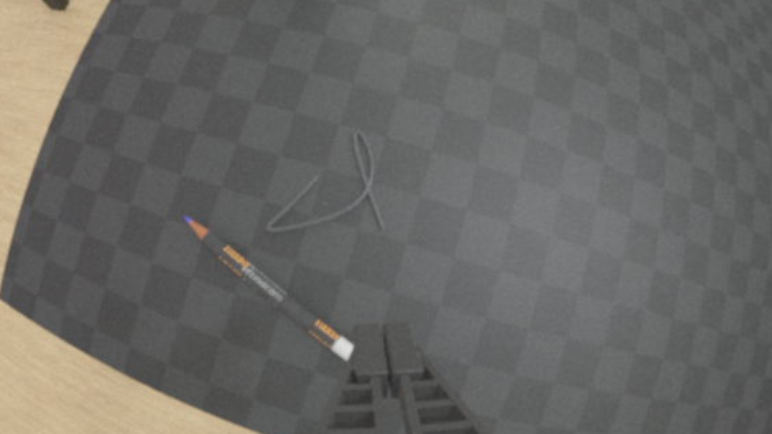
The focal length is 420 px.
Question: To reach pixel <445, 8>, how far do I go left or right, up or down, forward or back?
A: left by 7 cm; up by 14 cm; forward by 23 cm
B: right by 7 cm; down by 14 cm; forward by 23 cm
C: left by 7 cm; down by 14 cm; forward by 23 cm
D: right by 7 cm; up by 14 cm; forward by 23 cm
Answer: D

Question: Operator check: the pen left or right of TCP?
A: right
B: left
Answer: B

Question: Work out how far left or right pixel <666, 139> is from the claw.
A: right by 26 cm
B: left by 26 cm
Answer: A

